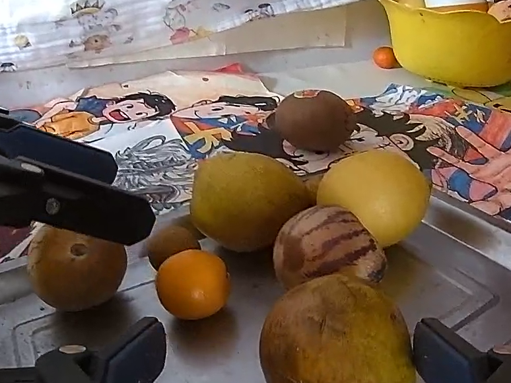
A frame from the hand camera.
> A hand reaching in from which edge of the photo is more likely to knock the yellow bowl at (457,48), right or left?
right
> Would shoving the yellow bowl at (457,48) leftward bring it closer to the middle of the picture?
yes
